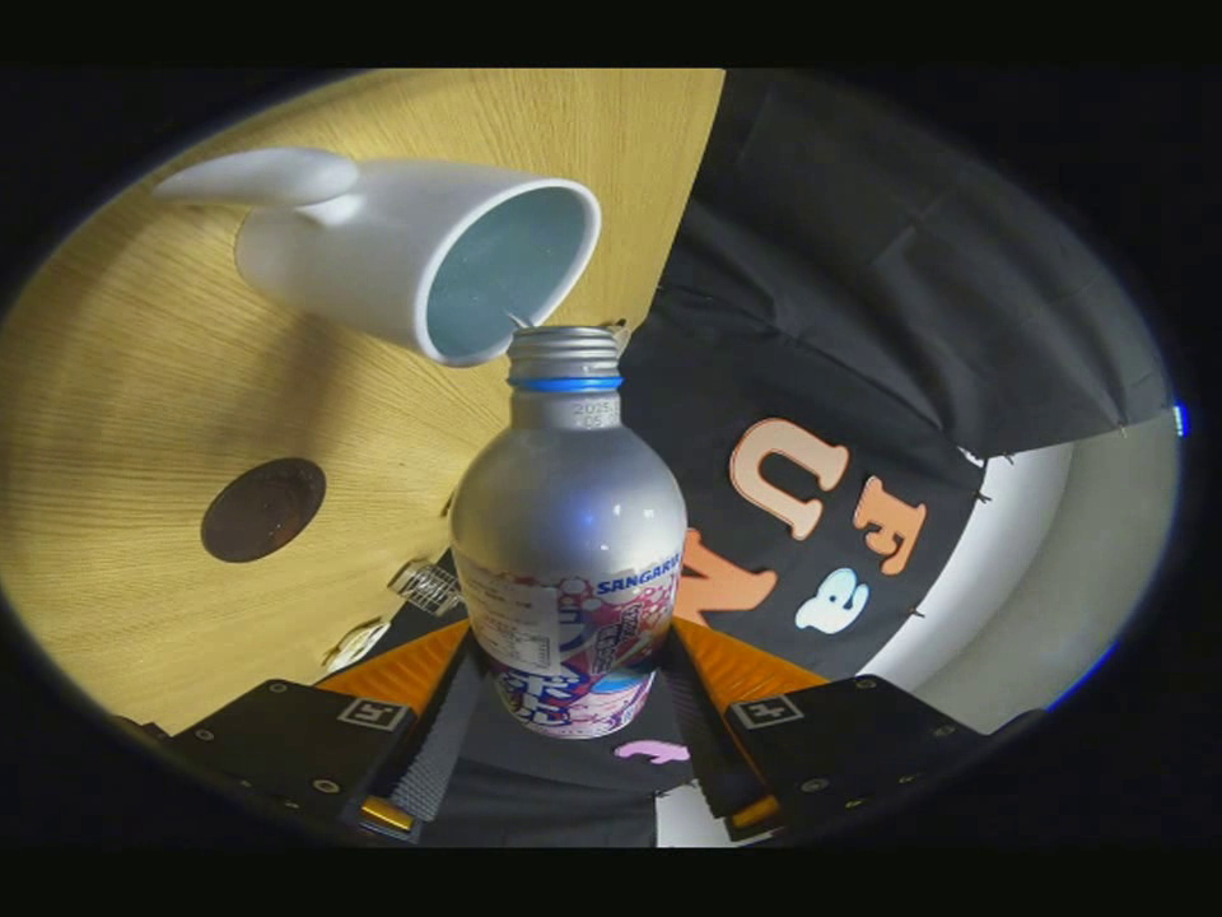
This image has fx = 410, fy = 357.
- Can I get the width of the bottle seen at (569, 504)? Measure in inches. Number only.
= 2.4
